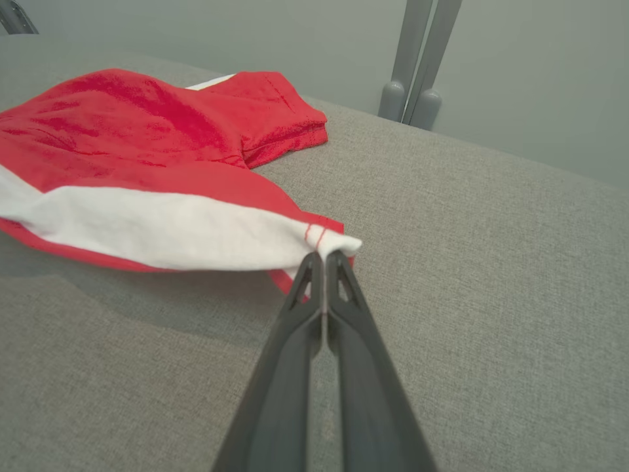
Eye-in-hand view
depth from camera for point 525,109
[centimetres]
53.0 cm

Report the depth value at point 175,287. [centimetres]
22.6 cm

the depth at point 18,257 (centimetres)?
23.6 cm

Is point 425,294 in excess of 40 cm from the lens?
no

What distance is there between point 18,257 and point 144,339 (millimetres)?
127 mm

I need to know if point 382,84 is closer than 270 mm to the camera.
no

